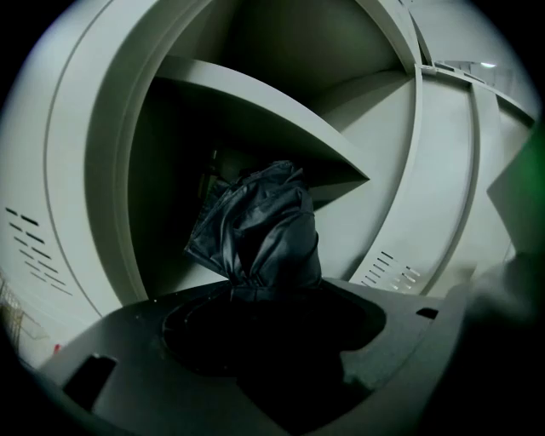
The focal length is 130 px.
Locate a shelf with one point. Write 'NOT_FOUND' for anything that's not in the picture.
(281, 115)
